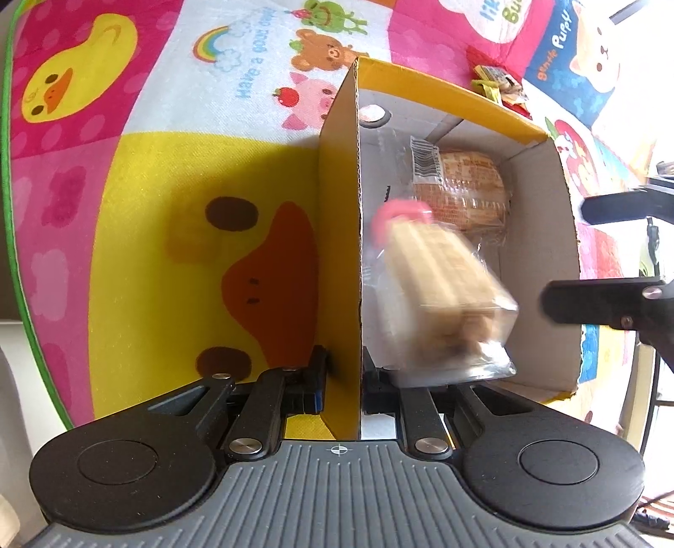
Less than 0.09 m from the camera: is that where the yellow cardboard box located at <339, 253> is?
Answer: Nope.
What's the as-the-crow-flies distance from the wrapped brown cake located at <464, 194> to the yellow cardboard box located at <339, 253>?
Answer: ~0.108 m.
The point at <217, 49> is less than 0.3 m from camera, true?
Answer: Yep.
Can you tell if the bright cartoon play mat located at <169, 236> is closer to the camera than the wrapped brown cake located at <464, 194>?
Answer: Yep.
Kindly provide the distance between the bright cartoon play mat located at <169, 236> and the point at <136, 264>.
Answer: ~0.026 m.
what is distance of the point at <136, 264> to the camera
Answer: ~0.154 m.
